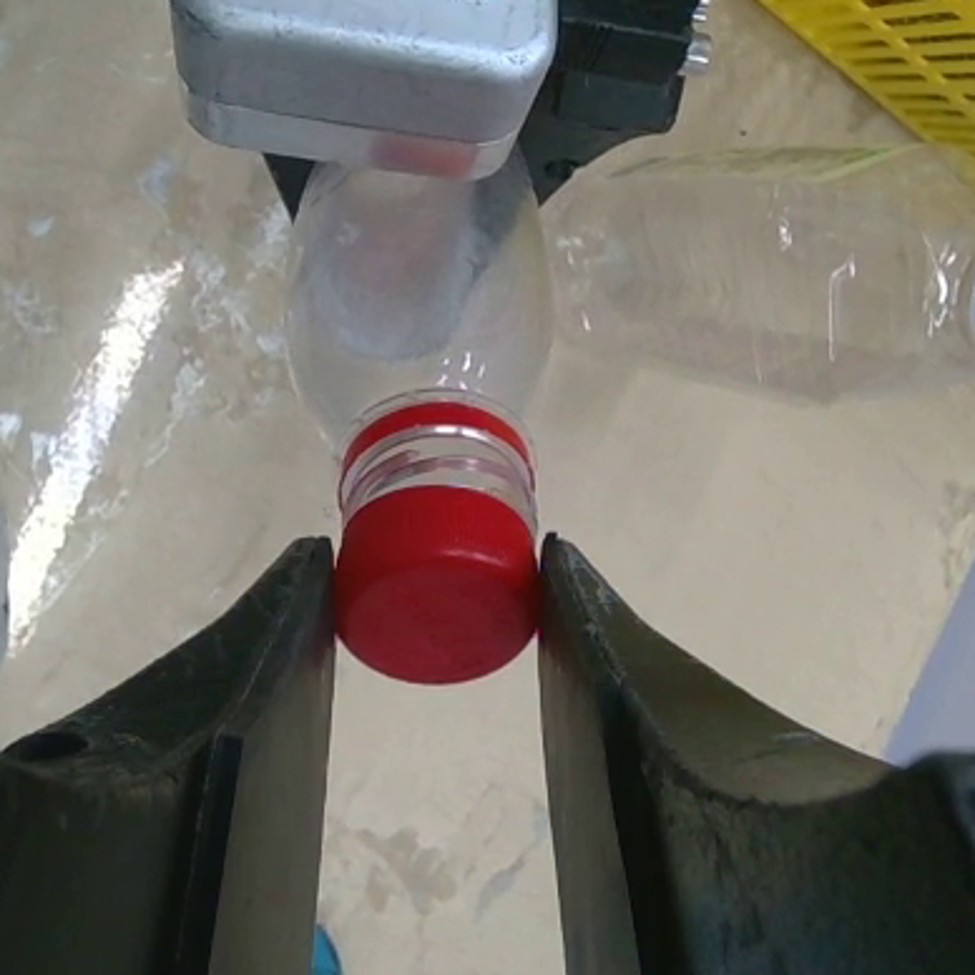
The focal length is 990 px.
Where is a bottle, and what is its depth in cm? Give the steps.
Location: (815, 275)
Endpoints: (828, 148), (833, 402)
Size in pixels = √((833 − 828)² + (402 − 148)²) = 254 px
Physical size ≈ 8.6 cm
Depth = focal length × physical size ÷ size in pixels = 990 × 8.6 ÷ 254 = 33.5 cm
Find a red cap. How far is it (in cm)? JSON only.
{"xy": [435, 591], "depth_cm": 13.6}
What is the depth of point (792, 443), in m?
0.554
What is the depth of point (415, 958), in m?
0.529
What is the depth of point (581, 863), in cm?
10.0
